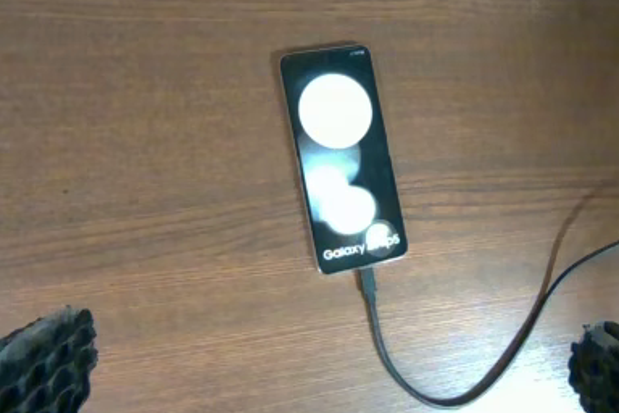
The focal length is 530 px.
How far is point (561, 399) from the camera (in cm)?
42.9
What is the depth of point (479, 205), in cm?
42.7
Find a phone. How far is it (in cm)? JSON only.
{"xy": [353, 207], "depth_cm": 39.4}
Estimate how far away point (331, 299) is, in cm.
39.0
